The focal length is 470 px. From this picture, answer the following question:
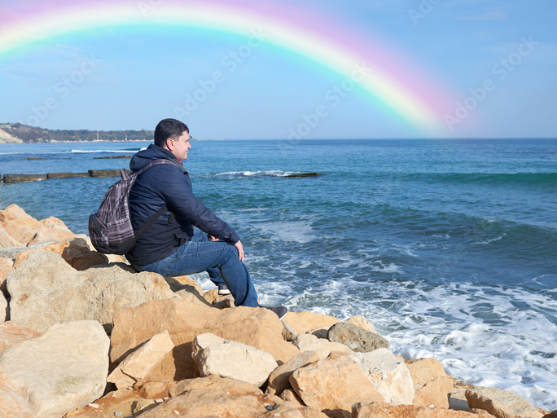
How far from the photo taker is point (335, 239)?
39.7ft

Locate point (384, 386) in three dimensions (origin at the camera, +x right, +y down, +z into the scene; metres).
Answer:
(0.69, 1.16, 3.02)

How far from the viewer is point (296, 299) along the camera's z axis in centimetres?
740

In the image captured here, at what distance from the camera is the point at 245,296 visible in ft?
13.9

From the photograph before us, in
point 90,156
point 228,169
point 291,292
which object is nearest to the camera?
point 291,292

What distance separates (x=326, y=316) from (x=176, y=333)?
8.15 feet

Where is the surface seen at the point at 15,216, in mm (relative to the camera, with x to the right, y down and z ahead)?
(-5899, 168, 10328)

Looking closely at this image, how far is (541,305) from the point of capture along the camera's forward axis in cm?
729

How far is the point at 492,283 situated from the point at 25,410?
26.7ft

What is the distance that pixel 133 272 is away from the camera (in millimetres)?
4222

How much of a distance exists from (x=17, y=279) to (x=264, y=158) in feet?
178

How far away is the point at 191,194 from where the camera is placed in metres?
4.08

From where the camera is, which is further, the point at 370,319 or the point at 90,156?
the point at 90,156

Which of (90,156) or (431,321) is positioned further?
(90,156)

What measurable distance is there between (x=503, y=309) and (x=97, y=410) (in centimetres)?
630

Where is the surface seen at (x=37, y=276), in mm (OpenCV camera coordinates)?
(-2003, 561, 3800)

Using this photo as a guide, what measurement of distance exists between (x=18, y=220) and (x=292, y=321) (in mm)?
6309

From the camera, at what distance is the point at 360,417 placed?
2.27 metres

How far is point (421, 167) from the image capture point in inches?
1530

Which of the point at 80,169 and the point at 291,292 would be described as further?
the point at 80,169

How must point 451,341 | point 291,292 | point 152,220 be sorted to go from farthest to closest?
point 291,292
point 451,341
point 152,220

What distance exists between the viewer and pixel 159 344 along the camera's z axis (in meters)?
3.01

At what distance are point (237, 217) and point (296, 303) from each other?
9158mm
